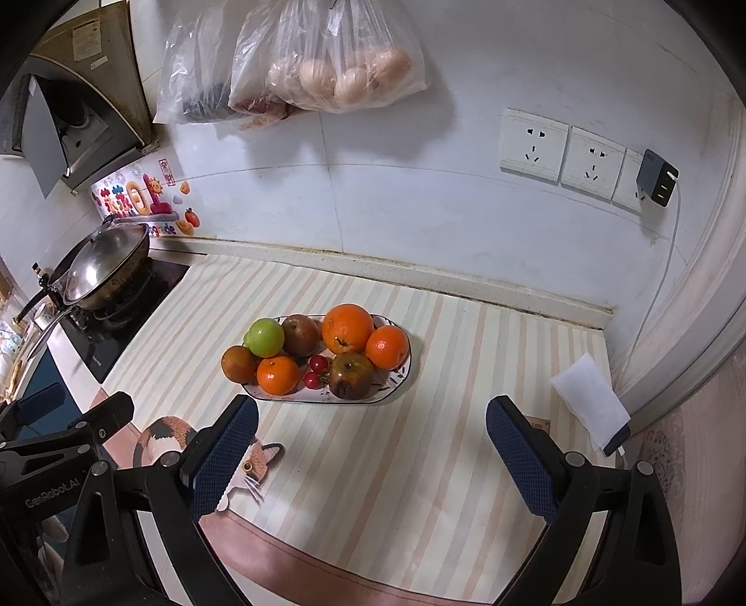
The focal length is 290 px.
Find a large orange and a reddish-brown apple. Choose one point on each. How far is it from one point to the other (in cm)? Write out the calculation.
Large orange: pixel (348, 329), depth ~ 39.3 cm
Reddish-brown apple: pixel (301, 334), depth ~ 41.5 cm
Offset across the image ~ 7.1 cm
Depth offset = 41.5 - 39.3 = 2.2 cm
Straight-line distance = sqrt(offset across the image**2 + depth offset**2) = sqrt(7.1**2 + 2.2**2) = 7.4 cm
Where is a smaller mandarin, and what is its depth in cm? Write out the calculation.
Location: (387, 347)
Edge pixels: (387, 325), (387, 370)
Size in pixels = 370 - 325 = 45 px
True size ~ 6.2 cm
Depth = focal length * true size / size in pixels = 290 * 6.2 / 45 = 40.0 cm
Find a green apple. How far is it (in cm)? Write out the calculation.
Location: (264, 337)
Edge pixels: (251, 325), (281, 352)
Size in pixels = sqrt((281 - 251)**2 + (352 - 325)**2) = 40 px
True size ~ 5.5 cm
Depth = focal length * true size / size in pixels = 290 * 5.5 / 40 = 39.9 cm
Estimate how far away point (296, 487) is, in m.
0.323
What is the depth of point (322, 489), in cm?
32.1
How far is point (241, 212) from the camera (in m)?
0.565
